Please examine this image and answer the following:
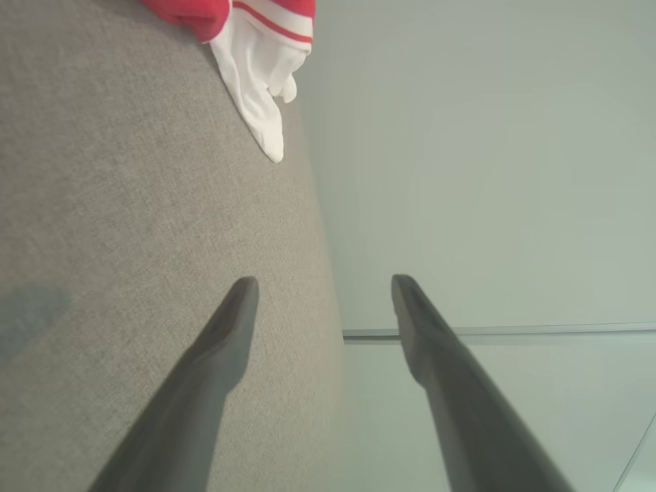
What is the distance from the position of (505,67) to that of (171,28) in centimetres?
61.7

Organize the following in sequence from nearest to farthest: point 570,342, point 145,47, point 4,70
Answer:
1. point 4,70
2. point 145,47
3. point 570,342

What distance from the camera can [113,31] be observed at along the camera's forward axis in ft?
0.44

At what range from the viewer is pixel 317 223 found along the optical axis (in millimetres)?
430

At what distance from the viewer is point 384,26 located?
2.031 feet

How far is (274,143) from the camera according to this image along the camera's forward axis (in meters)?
0.27

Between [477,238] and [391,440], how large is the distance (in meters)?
0.85

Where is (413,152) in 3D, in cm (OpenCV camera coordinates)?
(17.6, -19.3, 70.1)

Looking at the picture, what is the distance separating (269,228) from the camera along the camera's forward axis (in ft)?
0.87

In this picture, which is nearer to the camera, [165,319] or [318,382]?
[165,319]

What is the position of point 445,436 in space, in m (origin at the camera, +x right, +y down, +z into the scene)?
(0.024, 0.038, 0.065)

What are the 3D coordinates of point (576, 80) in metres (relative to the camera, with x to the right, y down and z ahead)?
(0.430, -0.286, 0.575)

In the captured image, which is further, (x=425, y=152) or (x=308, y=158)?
(x=425, y=152)

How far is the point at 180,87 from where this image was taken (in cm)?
17.3

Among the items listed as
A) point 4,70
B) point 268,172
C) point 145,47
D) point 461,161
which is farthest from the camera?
point 461,161

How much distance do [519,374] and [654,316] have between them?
33.0 centimetres

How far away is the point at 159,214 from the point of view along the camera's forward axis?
0.15 meters

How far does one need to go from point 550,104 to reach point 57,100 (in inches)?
28.43

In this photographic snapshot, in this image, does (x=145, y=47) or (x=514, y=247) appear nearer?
(x=145, y=47)

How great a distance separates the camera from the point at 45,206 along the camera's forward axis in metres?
0.11

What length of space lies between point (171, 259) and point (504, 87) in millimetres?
665

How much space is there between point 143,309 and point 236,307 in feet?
0.26

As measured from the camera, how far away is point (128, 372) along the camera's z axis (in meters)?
0.14
